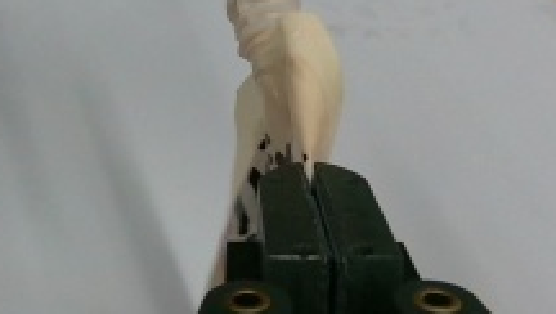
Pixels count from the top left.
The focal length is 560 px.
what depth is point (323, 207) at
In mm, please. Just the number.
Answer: 93
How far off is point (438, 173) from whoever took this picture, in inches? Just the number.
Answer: 12
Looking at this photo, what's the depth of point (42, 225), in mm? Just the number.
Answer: 252
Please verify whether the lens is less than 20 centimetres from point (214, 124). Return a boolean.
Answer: False
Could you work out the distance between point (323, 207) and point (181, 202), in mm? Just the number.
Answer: 186
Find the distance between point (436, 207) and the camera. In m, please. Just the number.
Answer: 0.29
